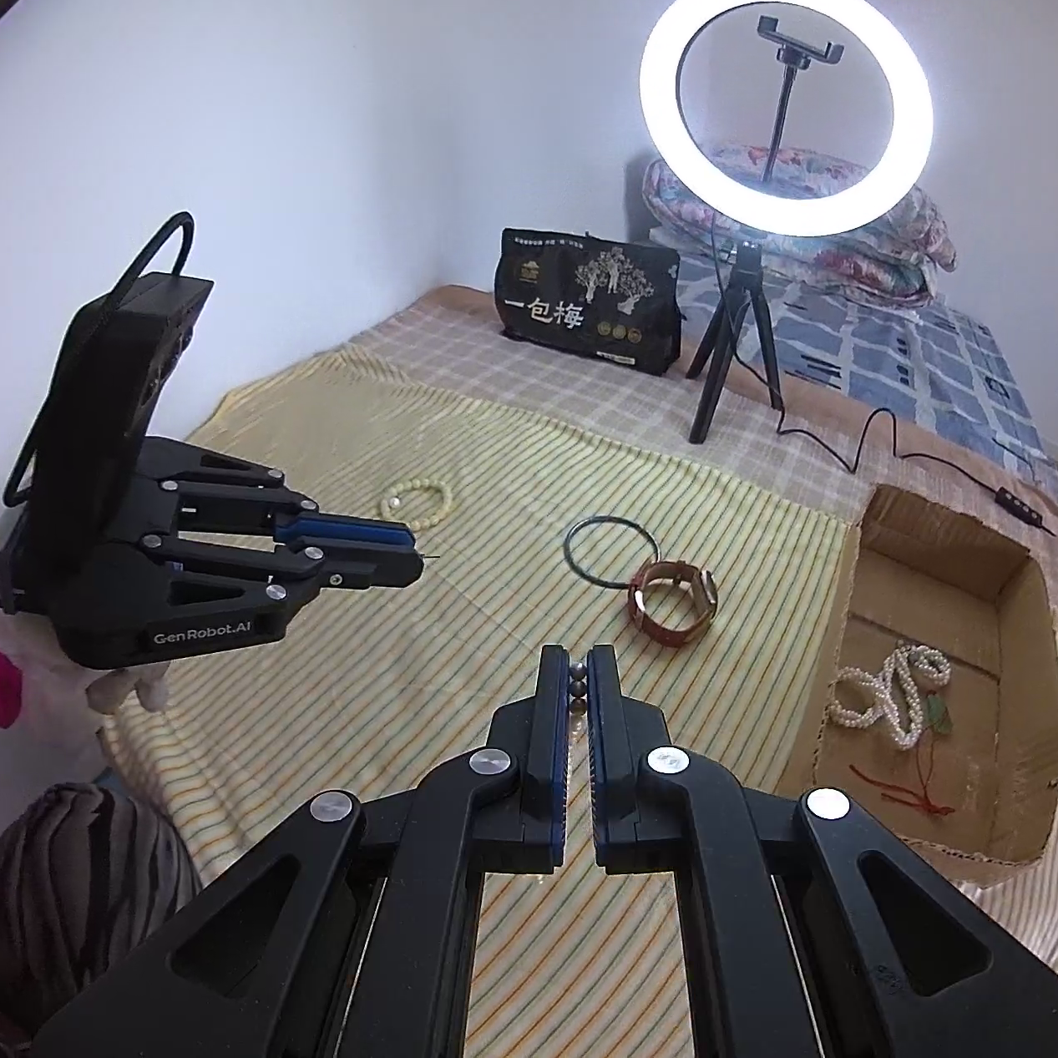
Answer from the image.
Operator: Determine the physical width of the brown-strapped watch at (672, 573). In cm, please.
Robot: 5.8 cm.
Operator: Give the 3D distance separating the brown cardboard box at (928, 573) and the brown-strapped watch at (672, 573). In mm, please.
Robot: 221 mm.
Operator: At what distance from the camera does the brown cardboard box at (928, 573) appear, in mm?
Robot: 347 mm.
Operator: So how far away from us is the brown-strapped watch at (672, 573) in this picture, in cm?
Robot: 34.2 cm.
